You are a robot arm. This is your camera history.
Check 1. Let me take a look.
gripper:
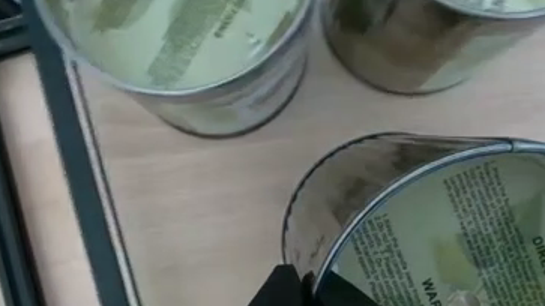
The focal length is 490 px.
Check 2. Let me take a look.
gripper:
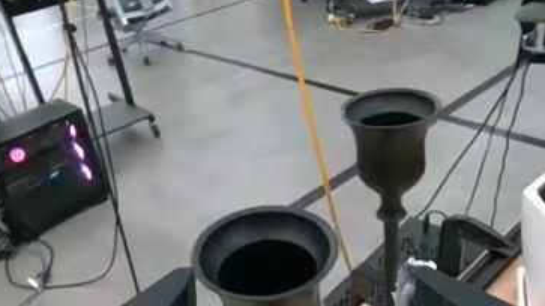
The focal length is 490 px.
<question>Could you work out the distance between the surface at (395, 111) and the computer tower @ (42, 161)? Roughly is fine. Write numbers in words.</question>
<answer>two hundred twenty-eight centimetres</answer>
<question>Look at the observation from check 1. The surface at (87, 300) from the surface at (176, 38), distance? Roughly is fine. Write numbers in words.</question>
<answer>twenty-eight centimetres</answer>
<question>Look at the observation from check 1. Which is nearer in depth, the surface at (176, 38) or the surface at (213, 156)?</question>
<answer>the surface at (176, 38)</answer>
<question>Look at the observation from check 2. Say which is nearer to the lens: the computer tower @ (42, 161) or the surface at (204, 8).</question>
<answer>the computer tower @ (42, 161)</answer>
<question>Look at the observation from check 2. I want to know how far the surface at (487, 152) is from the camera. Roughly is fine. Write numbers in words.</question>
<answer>two hundred sixteen centimetres</answer>
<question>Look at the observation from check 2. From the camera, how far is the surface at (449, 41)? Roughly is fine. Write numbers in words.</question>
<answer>three hundred sixty-six centimetres</answer>
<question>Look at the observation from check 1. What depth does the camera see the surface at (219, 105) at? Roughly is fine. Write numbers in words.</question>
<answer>fifteen centimetres</answer>
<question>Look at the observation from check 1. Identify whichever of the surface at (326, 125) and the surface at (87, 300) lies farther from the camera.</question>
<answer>the surface at (87, 300)</answer>
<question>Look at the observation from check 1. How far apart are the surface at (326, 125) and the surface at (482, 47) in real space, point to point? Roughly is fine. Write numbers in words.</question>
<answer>eight centimetres</answer>
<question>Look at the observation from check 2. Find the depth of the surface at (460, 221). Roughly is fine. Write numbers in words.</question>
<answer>fifty-four centimetres</answer>
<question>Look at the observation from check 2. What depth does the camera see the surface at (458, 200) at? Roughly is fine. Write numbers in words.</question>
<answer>two hundred centimetres</answer>
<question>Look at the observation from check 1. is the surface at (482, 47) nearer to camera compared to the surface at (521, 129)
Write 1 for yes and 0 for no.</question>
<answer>1</answer>
